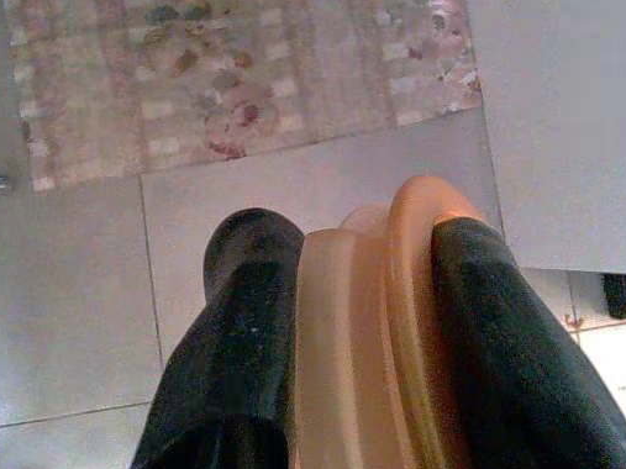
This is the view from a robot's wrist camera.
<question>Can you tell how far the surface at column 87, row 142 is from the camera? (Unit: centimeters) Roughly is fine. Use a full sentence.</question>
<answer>The surface at column 87, row 142 lies at roughly 66 cm from the camera.</answer>
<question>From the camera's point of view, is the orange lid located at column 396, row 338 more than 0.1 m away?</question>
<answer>No.</answer>
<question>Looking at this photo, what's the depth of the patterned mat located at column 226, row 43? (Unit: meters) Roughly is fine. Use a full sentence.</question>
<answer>Seen from the camera, the patterned mat located at column 226, row 43 lies at a depth of 0.67 m.</answer>
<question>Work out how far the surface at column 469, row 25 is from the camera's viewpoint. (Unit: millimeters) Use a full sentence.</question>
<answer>The surface at column 469, row 25 appears at a camera distance of 695 mm.</answer>
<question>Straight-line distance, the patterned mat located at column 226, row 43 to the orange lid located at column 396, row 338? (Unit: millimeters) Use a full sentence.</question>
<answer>The direct distance between the patterned mat located at column 226, row 43 and the orange lid located at column 396, row 338 works out to 669 mm.</answer>
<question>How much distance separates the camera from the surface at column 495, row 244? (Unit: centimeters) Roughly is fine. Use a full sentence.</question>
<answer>The camera sees the surface at column 495, row 244 at a depth of 7 cm.</answer>
